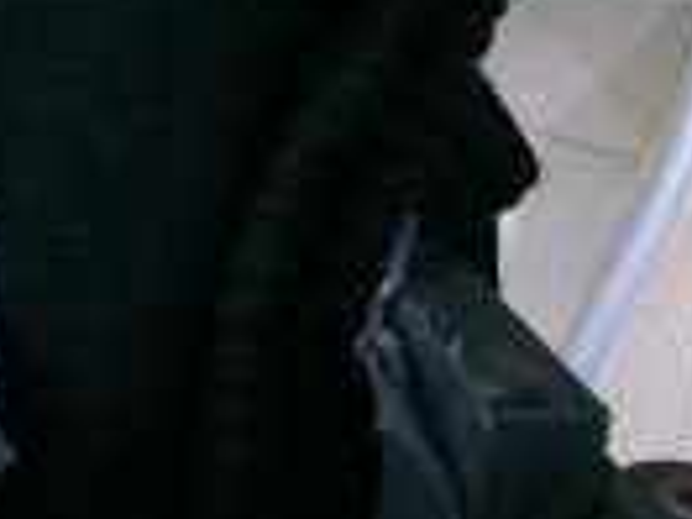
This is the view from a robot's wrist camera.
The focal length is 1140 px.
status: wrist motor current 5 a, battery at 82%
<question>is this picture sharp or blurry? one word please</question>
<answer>blurry</answer>
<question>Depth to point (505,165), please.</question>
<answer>11.5 cm</answer>
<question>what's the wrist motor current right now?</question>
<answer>the wrist motor current is 5 a.</answer>
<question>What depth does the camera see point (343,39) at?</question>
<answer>9.2 cm</answer>
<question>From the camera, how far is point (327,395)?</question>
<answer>9.4 cm</answer>
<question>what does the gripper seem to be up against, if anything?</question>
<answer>its finger looks to be up against the black knitted fabric.</answer>
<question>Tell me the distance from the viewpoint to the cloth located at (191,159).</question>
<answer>8.6 cm</answer>
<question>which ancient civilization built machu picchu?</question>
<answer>machu picchu was built by the inca.</answer>
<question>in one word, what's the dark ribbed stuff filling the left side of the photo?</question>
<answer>fabric</answer>
